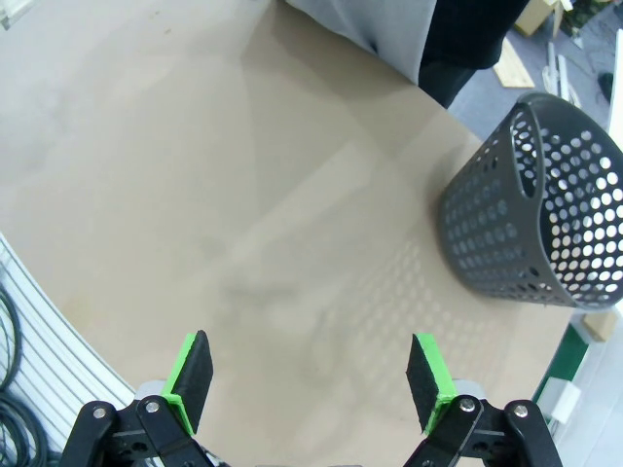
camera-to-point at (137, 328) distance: 37.1 cm
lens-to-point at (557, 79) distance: 164.6 cm
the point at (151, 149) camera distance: 41.5 cm
